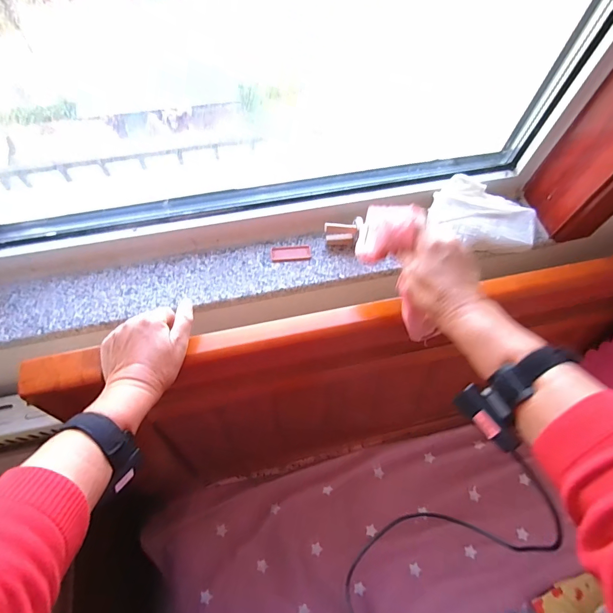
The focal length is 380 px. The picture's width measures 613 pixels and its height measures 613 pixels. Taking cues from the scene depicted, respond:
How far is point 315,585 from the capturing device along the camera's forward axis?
78.7 cm

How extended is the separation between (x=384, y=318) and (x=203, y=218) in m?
0.30

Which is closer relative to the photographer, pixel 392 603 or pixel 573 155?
pixel 573 155

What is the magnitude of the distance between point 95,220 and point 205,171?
823mm

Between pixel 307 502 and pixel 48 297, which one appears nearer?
pixel 48 297

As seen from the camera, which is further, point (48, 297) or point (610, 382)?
point (610, 382)

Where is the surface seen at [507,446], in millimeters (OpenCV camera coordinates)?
(193, 134, 363)

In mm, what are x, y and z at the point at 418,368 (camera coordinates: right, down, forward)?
(201, 112, 681)

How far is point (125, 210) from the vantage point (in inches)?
21.62

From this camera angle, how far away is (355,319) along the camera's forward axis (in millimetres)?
508

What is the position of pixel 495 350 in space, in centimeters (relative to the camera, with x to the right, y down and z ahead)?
(17.9, 4.2, 35.8)

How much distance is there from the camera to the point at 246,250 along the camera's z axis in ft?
1.88

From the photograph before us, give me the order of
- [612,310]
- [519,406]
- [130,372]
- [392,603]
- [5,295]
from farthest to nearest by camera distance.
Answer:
[392,603]
[612,310]
[5,295]
[130,372]
[519,406]

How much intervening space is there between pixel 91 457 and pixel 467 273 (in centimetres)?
41.3

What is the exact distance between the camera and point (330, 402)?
2.172ft

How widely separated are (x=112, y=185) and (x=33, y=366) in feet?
3.35

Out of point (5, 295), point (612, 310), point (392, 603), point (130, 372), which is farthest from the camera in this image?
point (392, 603)

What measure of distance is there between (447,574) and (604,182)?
2.604 ft

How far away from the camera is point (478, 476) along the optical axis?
34.16 inches

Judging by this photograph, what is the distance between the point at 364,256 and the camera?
1.569 feet

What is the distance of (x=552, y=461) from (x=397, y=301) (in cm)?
24.8

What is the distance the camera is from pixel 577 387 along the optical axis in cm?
31.4

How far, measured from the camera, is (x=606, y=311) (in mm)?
655
